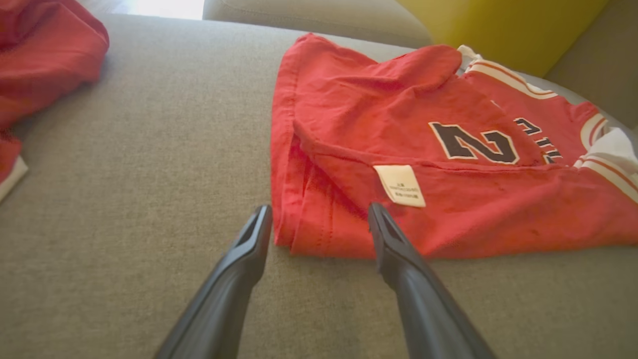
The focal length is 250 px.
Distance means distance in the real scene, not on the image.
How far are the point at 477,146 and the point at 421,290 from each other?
19.1 cm

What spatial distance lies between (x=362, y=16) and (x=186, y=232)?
0.631 m

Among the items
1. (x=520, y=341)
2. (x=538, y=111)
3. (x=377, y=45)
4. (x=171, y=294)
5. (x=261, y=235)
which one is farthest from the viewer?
(x=377, y=45)

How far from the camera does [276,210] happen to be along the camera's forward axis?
13.4 centimetres

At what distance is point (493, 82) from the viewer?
0.293 metres

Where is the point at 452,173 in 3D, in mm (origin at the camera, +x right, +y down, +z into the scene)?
(92, 1, 164)

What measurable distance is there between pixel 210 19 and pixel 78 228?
1.768 feet

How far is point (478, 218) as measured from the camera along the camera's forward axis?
0.469 ft

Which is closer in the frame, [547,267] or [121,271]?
[121,271]

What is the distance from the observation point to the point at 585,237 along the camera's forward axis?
16.3 cm

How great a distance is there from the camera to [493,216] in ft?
0.475

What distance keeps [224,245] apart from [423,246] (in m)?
0.105

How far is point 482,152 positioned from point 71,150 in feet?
0.964

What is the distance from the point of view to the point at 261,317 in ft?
0.361

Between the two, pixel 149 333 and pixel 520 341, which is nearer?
pixel 149 333

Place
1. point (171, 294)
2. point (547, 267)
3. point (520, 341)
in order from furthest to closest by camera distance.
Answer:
point (547, 267) → point (520, 341) → point (171, 294)

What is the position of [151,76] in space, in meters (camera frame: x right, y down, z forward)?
(-0.133, -0.077, 0.193)

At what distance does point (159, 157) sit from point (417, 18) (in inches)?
33.72

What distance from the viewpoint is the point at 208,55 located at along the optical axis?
0.232m

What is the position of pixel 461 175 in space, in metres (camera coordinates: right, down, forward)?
(0.099, 0.002, 0.166)

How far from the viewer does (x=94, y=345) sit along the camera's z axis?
0.298 ft

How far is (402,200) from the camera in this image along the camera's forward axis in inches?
5.28

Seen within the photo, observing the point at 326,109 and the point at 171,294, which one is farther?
the point at 326,109
